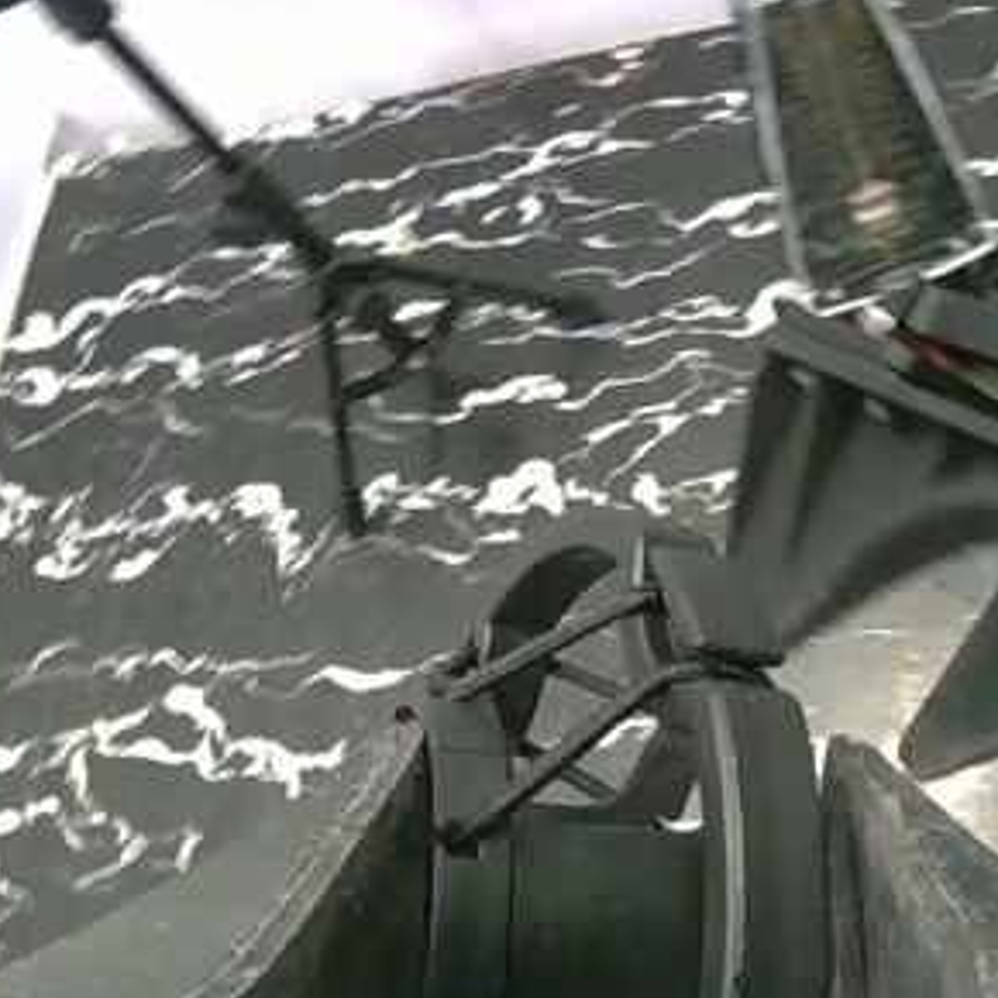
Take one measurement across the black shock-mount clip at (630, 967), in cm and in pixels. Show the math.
True size: about 3.7 cm
Edges: (427, 961), (826, 974)
Size in the image = sqrt((826 - 427)^2 + (974 - 961)^2) = 399 px
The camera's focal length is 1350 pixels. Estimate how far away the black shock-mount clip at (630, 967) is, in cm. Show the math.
Distance = focal length * true size / size in the image = 1350 * 3.7 / 399 = 12.5 cm
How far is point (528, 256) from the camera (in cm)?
68.1
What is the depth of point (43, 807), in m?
0.66
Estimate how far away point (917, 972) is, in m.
0.10
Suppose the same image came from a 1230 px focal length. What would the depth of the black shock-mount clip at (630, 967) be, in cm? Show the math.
Distance = focal length * true size / size in the image = 1230 * 3.7 / 399 = 11.4 cm
